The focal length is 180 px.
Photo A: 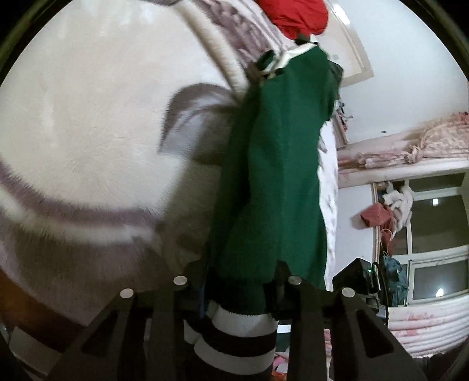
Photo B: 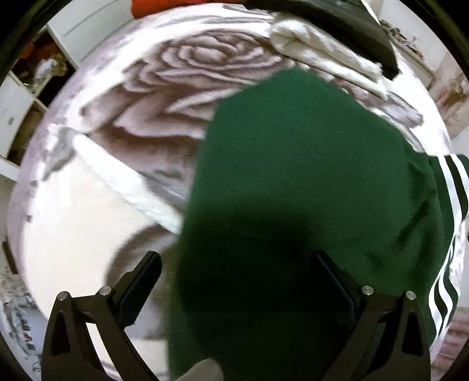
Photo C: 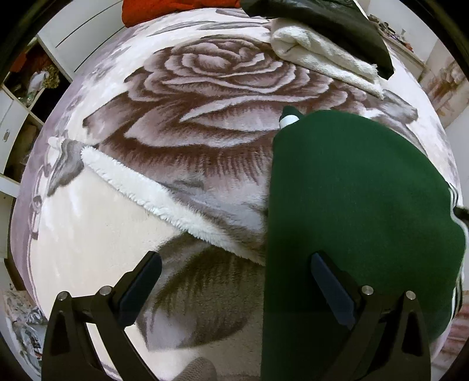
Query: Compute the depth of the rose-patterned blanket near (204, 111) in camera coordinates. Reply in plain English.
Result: Roughly 8.7 inches.
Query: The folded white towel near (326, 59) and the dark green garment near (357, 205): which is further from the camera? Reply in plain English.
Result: the folded white towel
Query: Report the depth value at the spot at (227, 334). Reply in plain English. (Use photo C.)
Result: The camera is 5.8 inches from the spot at (227, 334).
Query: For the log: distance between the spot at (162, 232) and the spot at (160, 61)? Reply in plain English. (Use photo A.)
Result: Straight line: 7.8 inches.
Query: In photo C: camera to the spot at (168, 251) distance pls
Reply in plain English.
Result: Depth: 6.7 inches.
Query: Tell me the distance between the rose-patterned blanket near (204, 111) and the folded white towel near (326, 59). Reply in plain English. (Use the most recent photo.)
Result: My estimate is 10.2 inches.
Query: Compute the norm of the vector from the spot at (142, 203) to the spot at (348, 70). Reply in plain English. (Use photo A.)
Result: Approximately 87.6 inches.
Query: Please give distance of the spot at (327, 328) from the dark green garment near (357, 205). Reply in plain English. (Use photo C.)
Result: Roughly 3.6 inches.
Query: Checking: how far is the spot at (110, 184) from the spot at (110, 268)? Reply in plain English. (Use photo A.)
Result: Just about 2.8 inches.
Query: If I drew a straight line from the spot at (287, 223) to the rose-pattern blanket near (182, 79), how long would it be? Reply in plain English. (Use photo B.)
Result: Looks like 10.1 inches.
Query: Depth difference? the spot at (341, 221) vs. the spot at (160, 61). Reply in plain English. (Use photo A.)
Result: Something like 57.8 inches.
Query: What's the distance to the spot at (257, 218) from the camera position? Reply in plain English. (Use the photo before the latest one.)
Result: Close to 4.7 inches.
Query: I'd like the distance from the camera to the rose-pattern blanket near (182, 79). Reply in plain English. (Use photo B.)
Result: 8.9 inches or so.
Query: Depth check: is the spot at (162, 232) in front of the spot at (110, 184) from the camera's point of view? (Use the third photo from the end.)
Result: nope
